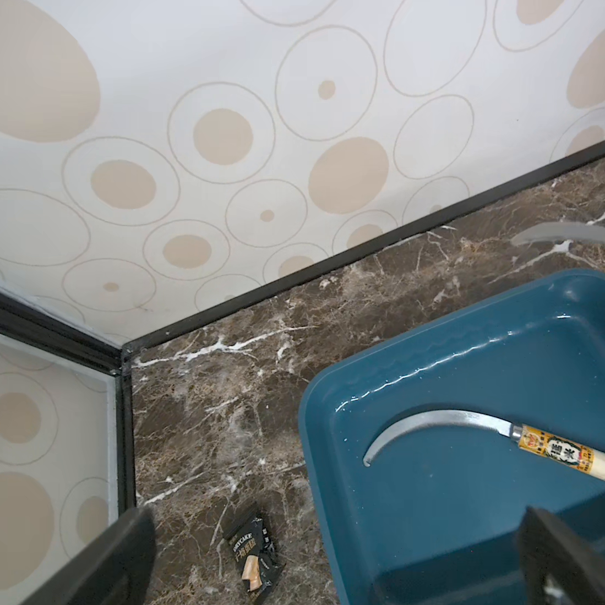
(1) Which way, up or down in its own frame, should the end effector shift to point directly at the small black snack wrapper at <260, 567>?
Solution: Down.
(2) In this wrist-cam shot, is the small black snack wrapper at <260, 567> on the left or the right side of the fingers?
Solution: Left.
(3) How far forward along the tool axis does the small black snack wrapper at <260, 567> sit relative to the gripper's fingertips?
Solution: 16.8 centimetres.
